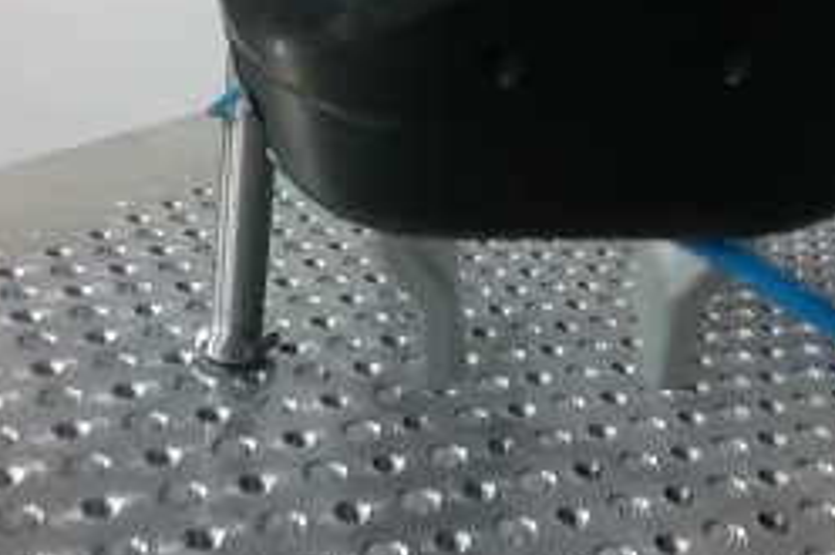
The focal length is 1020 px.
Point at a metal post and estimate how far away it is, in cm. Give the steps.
Location: (237, 341)
Edges: (235, 109), (235, 364)
Apparent size = 364 - 109 = 255 px
True size ~ 6.0 cm
Depth = focal length * true size / apparent size = 1020 * 6.0 / 255 = 24.0 cm
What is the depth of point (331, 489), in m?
0.201
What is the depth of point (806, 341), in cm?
32.1
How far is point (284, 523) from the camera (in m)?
0.189
